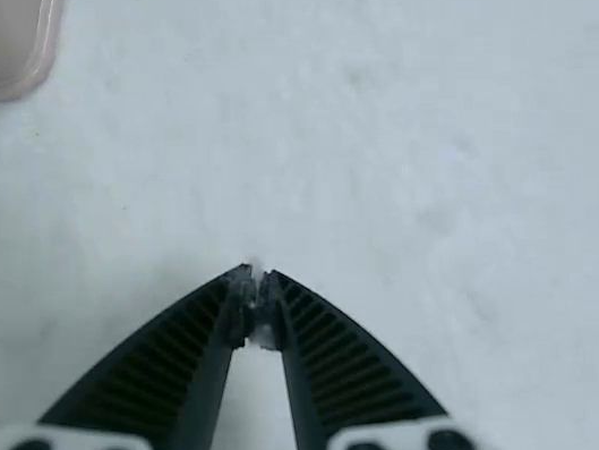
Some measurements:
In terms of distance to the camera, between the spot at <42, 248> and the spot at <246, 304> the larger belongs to the spot at <42, 248>.
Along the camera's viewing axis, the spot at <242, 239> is 6.8 inches out.
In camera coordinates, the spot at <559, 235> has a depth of 6.7 inches.
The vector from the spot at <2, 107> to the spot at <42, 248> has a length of 2.3 inches.
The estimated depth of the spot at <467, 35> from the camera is 7.5 inches.
